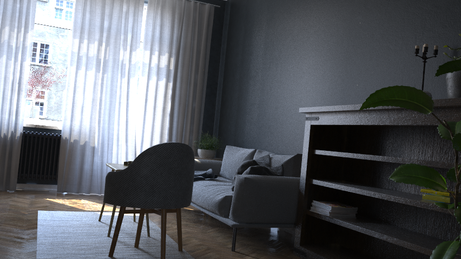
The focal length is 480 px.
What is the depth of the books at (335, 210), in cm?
361.2
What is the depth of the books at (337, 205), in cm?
361.4
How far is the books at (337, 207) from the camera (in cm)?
361.1
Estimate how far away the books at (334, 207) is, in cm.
361.2
